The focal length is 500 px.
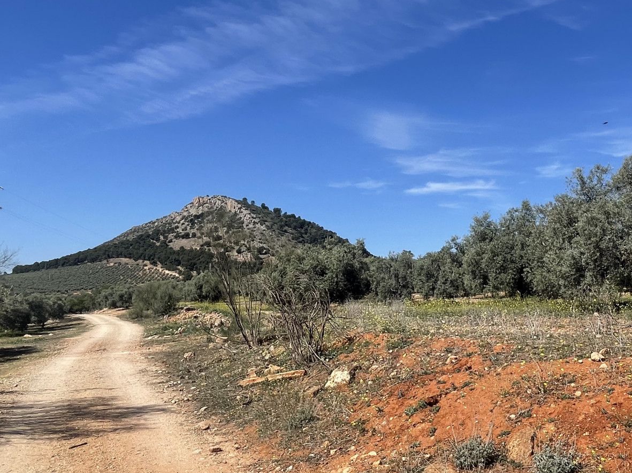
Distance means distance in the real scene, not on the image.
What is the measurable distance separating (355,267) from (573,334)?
3453 centimetres

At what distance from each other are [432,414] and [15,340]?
1334 inches

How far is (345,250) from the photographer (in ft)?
147

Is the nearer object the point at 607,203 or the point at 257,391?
the point at 257,391

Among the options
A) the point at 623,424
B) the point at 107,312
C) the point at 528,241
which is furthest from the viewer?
the point at 107,312

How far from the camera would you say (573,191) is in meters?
25.9

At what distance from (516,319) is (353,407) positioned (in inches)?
309

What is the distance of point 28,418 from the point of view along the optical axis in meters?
11.9

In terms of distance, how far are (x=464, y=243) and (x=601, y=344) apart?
3317cm

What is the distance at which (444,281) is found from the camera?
44.3 meters

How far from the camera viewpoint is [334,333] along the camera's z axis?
15557 mm

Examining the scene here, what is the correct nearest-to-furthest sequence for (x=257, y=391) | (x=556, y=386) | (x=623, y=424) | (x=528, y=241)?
(x=623, y=424) → (x=556, y=386) → (x=257, y=391) → (x=528, y=241)

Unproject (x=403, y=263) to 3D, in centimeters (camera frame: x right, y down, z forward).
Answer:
(982, 301, 5344)

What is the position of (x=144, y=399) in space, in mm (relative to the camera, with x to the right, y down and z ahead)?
(-4288, 4225, 13537)

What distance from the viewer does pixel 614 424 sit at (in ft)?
18.1

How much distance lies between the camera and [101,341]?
97.5 feet

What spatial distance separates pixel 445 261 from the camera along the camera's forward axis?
1798 inches

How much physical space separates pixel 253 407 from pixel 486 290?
33.4 metres

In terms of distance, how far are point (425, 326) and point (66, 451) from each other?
9201 millimetres

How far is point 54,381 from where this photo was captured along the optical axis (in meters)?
16.7

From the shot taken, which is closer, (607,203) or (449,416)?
(449,416)

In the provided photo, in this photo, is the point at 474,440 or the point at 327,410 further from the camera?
the point at 327,410

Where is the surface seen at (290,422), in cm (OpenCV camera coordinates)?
(-42, 352, 946)
